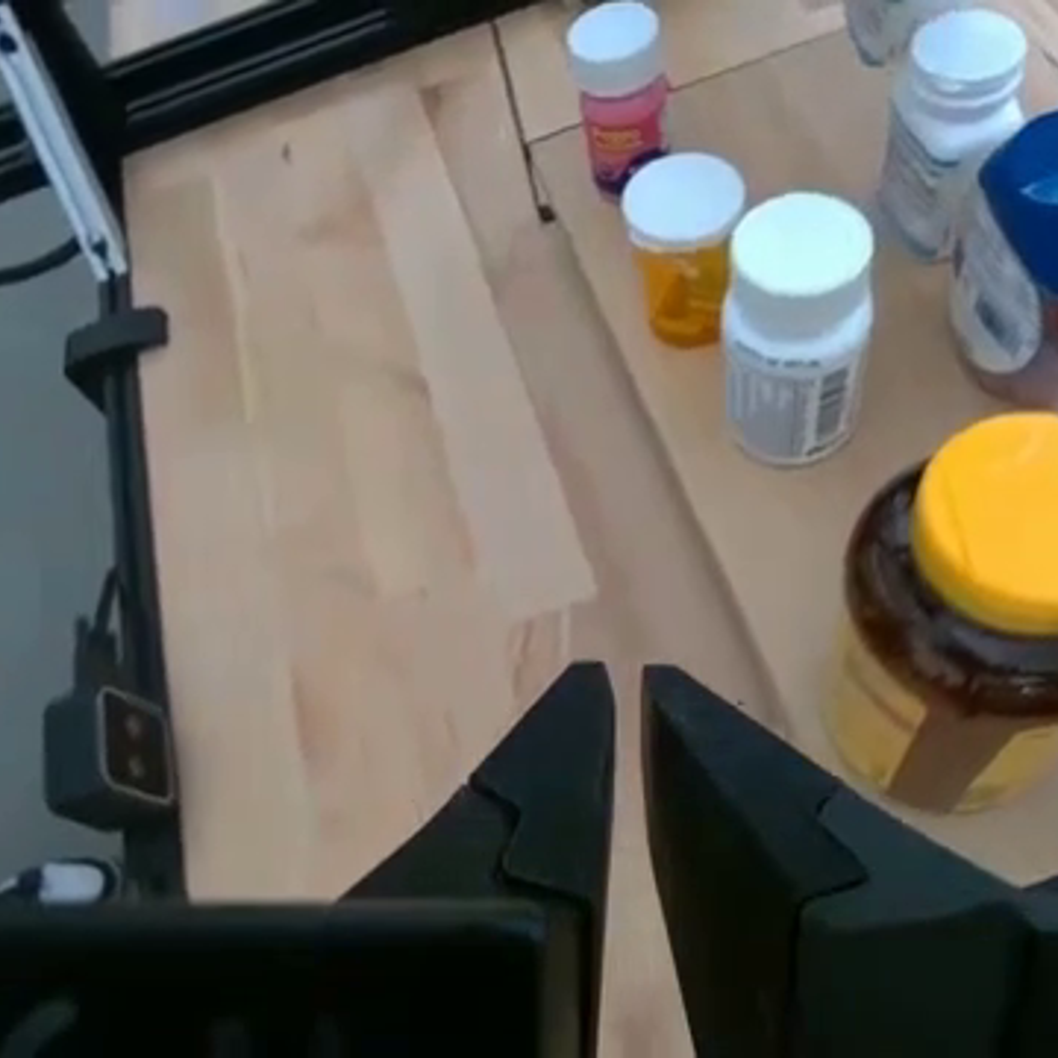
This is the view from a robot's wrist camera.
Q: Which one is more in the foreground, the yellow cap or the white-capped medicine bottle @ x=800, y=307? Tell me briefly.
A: Should be the yellow cap.
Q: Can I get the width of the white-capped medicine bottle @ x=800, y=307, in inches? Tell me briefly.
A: roughly 2 inches
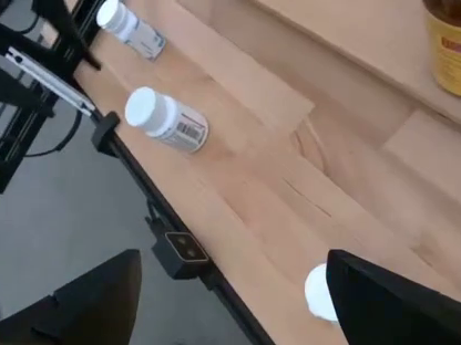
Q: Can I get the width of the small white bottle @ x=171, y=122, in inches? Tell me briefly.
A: roughly 2 inches
